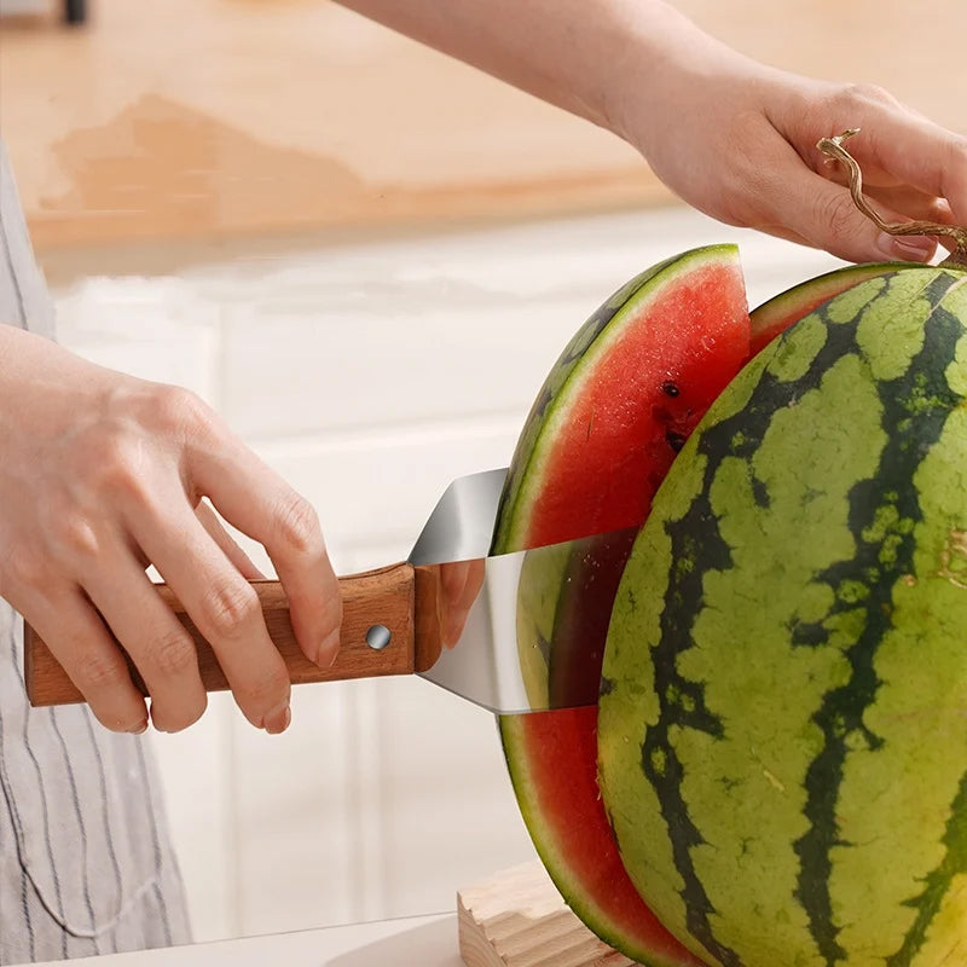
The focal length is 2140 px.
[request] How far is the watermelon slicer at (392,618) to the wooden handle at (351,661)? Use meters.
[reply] That's roughly 0.019 metres.
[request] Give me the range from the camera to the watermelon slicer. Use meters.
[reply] Roughly 0.668 metres.
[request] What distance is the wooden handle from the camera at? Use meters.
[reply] Maybe 0.670 metres.
